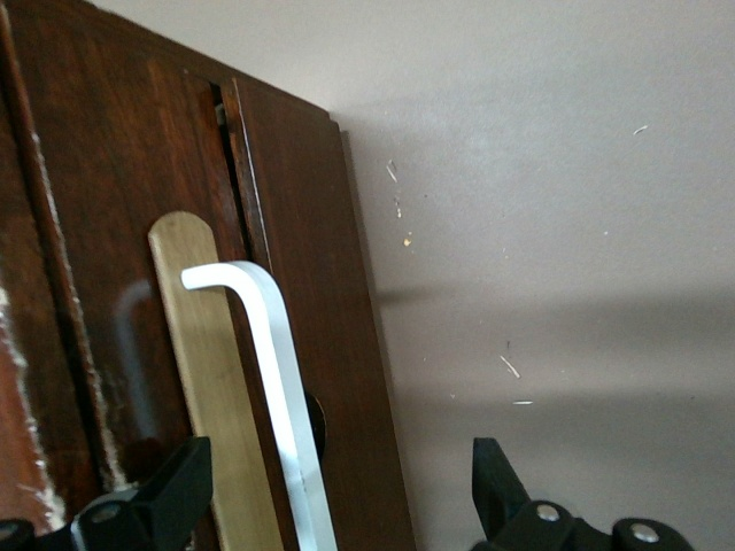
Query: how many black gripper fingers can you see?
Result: there are two black gripper fingers.
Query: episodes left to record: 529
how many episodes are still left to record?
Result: there are 529 episodes left to record.
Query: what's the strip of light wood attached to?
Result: it's on the front of the dark brown wooden cabinet.
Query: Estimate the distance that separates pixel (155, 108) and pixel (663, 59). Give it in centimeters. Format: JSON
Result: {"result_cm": 23.8}
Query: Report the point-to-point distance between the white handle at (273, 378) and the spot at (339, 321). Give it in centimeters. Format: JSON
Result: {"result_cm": 10.1}
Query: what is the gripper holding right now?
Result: nothing
